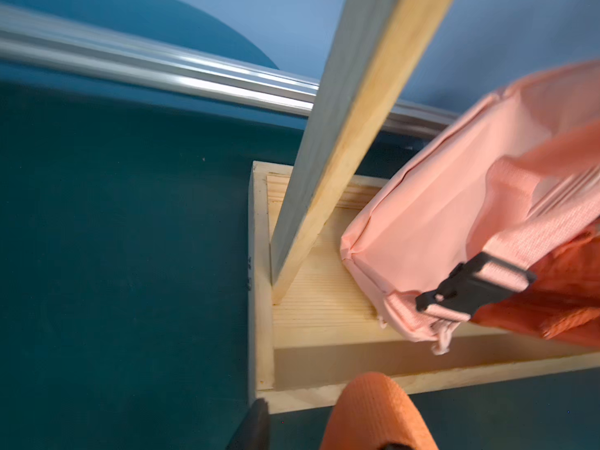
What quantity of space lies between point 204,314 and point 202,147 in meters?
0.195

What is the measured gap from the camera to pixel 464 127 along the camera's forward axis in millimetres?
244

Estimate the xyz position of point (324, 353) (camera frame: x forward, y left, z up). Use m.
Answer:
(0.265, -0.025, -0.120)

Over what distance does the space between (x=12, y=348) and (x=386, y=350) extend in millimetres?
325

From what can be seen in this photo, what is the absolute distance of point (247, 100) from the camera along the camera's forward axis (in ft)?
1.109

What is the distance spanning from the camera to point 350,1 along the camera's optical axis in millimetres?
100

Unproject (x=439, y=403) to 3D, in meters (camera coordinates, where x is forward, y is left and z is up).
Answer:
(0.278, -0.152, -0.181)

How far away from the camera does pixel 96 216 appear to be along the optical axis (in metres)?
0.290

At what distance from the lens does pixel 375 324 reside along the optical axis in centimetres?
29.2

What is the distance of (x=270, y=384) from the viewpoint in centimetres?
20.8

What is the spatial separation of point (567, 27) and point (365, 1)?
0.454m

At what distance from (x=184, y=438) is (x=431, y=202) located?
29.1 cm

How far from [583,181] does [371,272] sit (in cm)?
17.3

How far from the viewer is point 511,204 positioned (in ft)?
0.685

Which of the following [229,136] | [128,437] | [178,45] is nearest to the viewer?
[128,437]

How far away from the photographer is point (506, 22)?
13.39 inches

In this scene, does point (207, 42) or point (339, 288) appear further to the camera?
point (207, 42)

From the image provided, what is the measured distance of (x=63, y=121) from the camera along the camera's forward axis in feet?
1.084

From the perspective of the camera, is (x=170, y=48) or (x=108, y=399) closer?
(x=108, y=399)

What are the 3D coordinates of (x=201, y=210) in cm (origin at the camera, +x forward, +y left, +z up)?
(31.9, 10.9, 1.4)

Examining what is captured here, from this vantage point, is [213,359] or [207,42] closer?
[213,359]

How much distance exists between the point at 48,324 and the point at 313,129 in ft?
0.876

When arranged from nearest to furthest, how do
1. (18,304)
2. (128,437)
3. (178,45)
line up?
(128,437), (18,304), (178,45)
